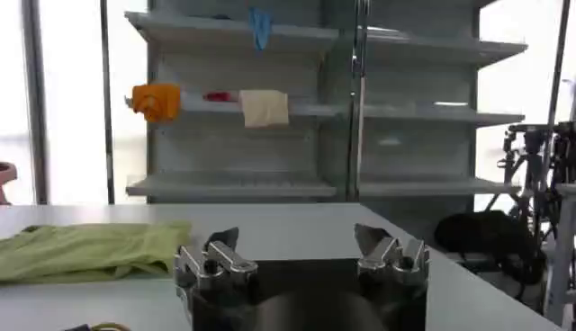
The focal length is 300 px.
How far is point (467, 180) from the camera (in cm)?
167.9
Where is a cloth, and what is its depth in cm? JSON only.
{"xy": [265, 103], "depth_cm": 126.6}
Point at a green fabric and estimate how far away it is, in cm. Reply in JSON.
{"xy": [86, 252], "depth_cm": 39.7}
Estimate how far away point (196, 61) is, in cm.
157.4
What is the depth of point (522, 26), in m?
1.782
